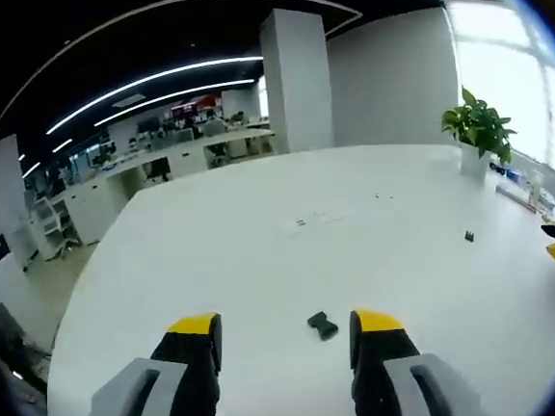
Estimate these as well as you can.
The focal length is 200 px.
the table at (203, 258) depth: 299 mm
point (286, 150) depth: 2312 mm
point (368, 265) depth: 248 mm
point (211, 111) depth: 3466 mm
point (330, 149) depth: 938 mm
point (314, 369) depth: 137 mm
